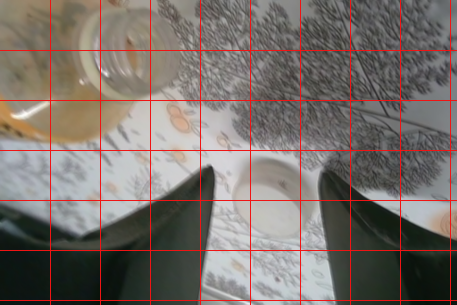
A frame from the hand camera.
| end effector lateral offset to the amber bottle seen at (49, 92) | 7.5cm to the left |
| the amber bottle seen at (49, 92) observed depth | 11.4cm |
